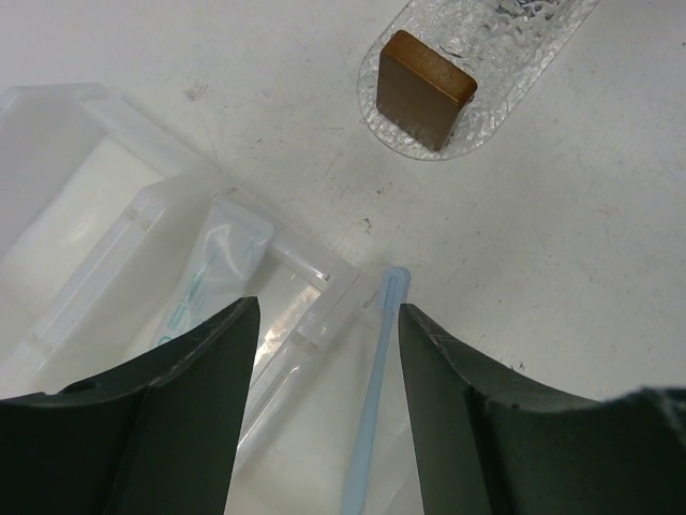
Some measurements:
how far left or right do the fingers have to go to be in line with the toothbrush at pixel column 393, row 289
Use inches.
It's 1.4 in right.
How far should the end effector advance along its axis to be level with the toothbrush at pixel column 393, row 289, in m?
0.069 m or so.
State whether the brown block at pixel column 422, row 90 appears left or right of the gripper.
Going by the photo, right.
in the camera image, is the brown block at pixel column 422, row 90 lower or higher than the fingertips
The brown block at pixel column 422, row 90 is higher in the camera image.
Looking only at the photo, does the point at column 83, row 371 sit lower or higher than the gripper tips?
In the photo, the point at column 83, row 371 appears lower than the gripper tips.
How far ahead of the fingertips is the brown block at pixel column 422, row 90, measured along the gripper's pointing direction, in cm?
15.8 cm along the approach axis.
